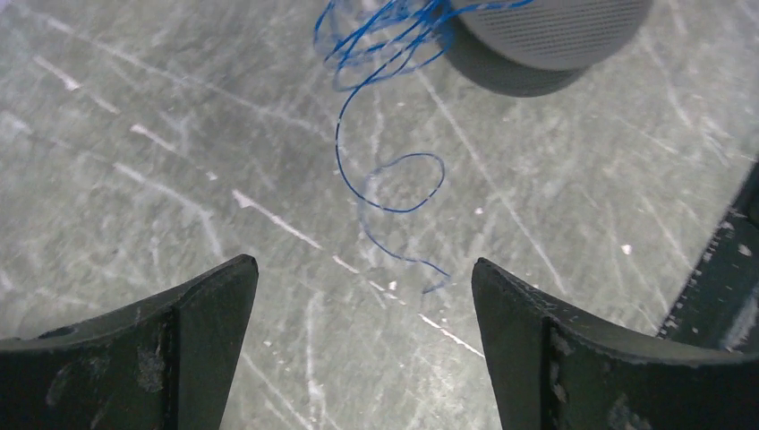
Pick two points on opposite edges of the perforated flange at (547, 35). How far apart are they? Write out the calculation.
True size ~ 14.2 cm
Opposite edges: (475, 35), (633, 35)
Size in pixels = 633 - 475 = 158 px
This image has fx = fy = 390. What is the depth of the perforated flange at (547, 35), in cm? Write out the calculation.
Depth = focal length * true size / size in pixels = 390 * 14.2 / 158 = 35.1 cm
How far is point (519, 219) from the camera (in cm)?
38.7
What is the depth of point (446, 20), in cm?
37.5
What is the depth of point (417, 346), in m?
0.37
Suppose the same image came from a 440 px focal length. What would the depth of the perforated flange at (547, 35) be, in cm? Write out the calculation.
Depth = focal length * true size / size in pixels = 440 * 14.2 / 158 = 39.5 cm
